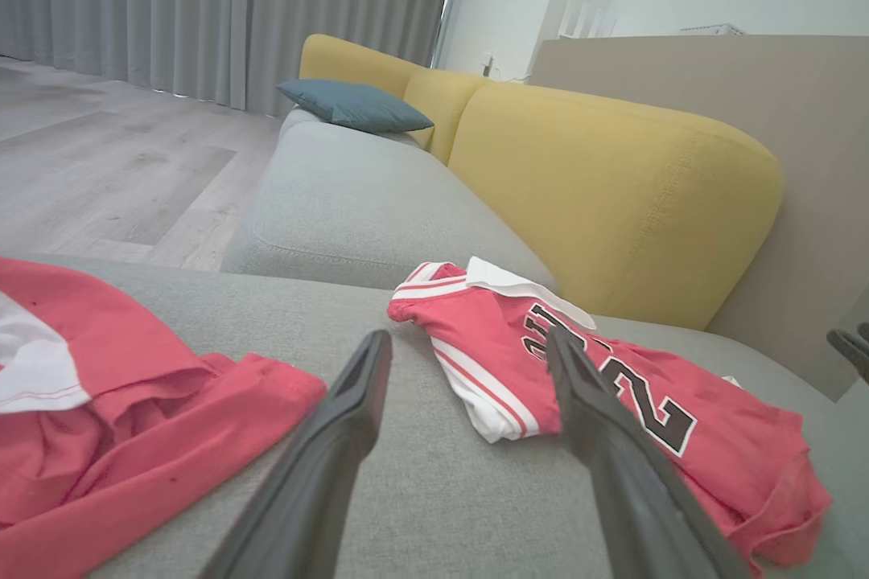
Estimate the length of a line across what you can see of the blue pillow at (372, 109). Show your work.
Physical size ≈ 66.1 cm
Edges: (277, 86), (432, 124)
Size in pixels = √((432 - 277)² + (124 - 86)²) = 160 px
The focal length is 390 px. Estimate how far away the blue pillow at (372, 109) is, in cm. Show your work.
Distance from the camera = focal length × physical size / size in pixels = 390 × 66.1 / 160 = 161.1 cm
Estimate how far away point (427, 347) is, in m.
0.34
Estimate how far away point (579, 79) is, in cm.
138.8
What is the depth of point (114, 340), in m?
0.21
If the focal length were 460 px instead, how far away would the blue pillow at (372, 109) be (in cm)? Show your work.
Distance from the camera = focal length × physical size / size in pixels = 460 × 66.1 / 160 = 190.0 cm
